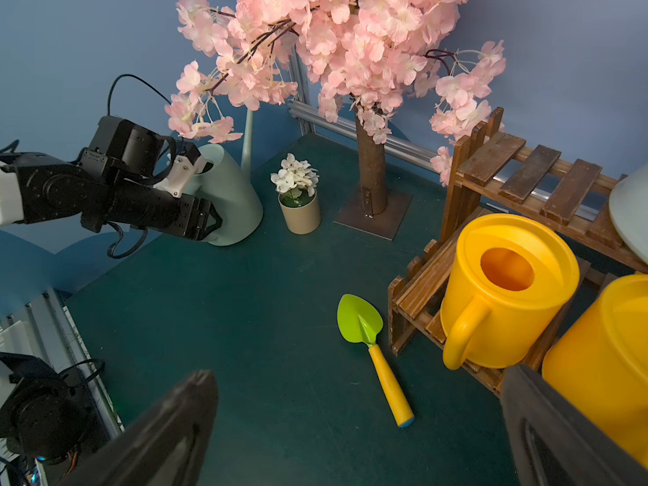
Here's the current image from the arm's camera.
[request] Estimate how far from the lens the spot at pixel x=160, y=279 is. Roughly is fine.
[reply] Roughly 66cm.
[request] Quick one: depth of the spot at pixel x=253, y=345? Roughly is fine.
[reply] It's roughly 53cm from the lens.
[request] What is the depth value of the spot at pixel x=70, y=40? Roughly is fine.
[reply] 52cm, roughly.
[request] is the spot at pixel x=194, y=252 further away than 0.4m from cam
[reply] Yes.
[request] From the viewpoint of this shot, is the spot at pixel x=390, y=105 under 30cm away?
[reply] No.
